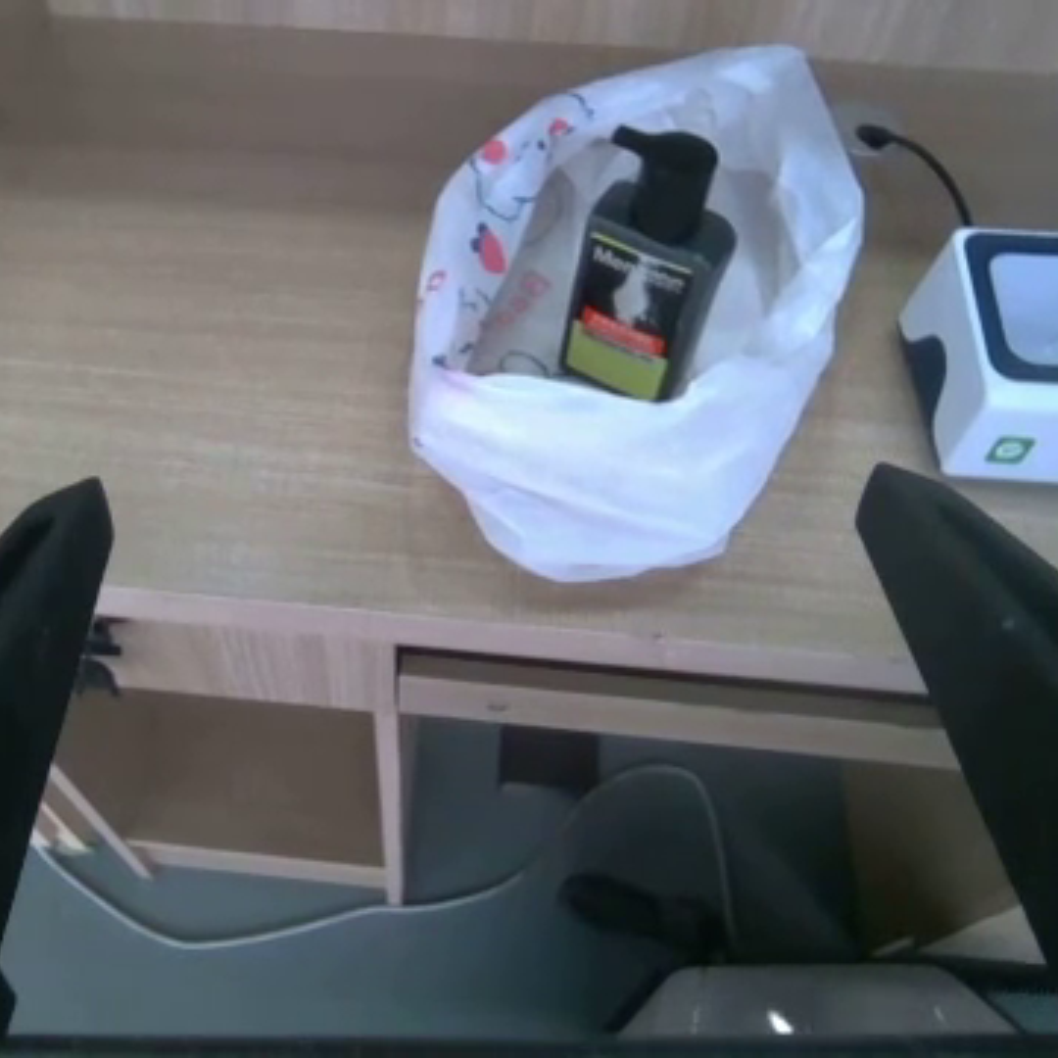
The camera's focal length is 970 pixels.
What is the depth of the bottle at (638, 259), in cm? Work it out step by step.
Physical span ~ 6.4 cm
Opposite edges: (582, 243), (717, 281)
Span in the image = sqrt((717 - 582)**2 + (281 - 243)**2) = 140 px
Distance from the camera = focal length * physical span / span in the image = 970 * 6.4 / 140 = 44.3 cm
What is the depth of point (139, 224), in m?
0.58
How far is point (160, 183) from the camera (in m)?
0.60
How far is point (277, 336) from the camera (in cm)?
53.1
